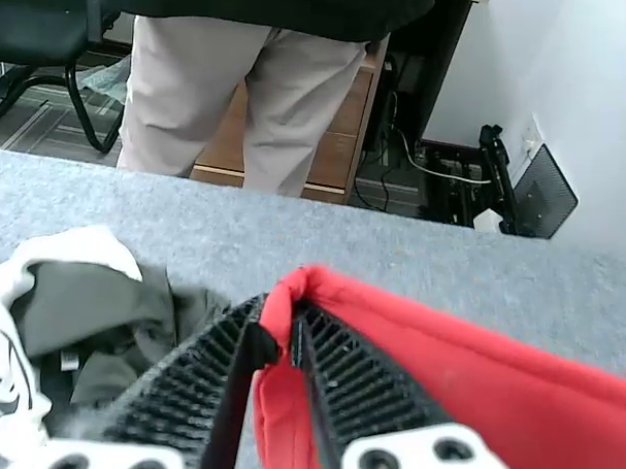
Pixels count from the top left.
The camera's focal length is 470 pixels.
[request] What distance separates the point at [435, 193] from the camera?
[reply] 1573 millimeters
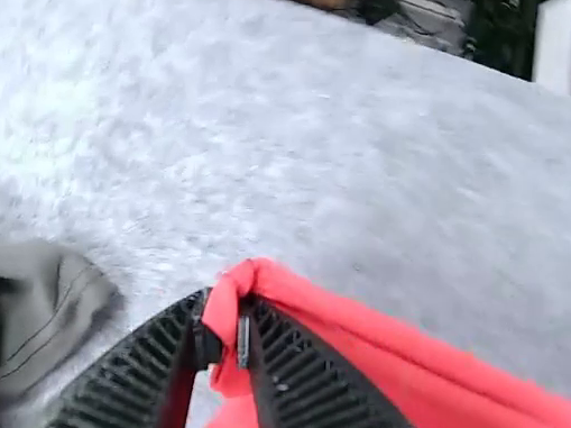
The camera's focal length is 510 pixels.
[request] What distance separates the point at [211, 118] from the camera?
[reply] 270 millimeters
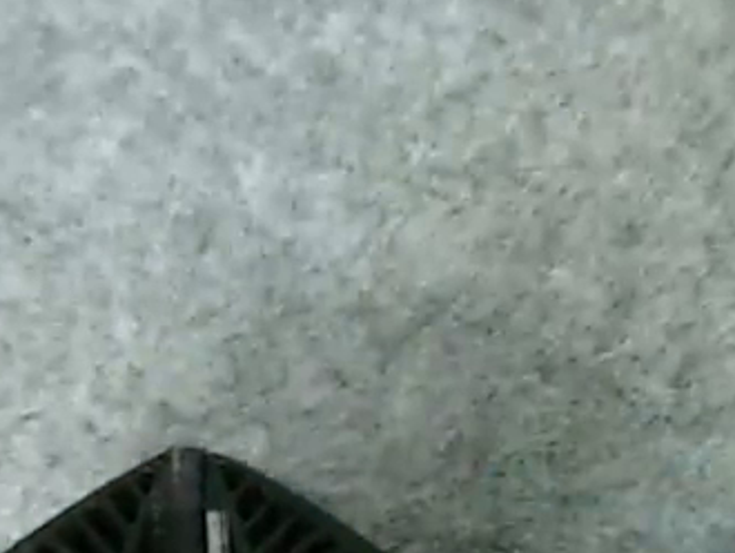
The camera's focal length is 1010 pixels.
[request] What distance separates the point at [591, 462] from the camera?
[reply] 126 millimeters
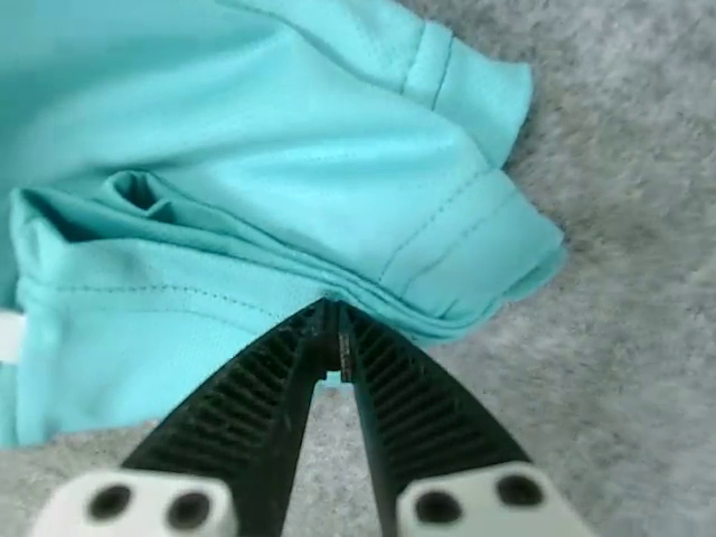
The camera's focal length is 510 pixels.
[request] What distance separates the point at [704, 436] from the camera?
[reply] 167 millimeters
